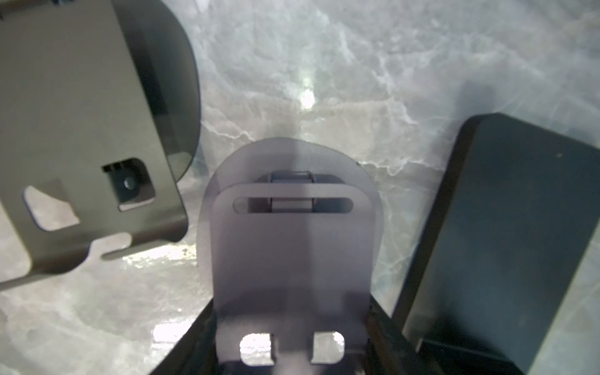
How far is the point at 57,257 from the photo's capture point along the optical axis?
74mm

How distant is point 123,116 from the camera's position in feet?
0.234

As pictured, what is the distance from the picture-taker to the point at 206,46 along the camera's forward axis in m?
0.085

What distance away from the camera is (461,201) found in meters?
0.091

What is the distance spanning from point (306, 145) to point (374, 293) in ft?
0.248

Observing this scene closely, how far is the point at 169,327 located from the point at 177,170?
0.072 meters

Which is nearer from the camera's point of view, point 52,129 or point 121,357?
point 52,129

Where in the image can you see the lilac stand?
[291, 252]

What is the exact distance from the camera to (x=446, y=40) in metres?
0.090

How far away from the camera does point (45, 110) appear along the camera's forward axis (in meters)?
0.070

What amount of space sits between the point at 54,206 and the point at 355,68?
14.2 centimetres

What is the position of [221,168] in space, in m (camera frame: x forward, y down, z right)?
(0.090, -0.006, -0.031)

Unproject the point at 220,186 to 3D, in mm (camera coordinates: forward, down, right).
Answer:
(91, 1, -31)

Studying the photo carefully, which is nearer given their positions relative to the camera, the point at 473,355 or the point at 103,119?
the point at 103,119

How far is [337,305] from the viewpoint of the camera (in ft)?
0.255

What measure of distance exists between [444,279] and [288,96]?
4.07 inches

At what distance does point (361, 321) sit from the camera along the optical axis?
0.259 ft
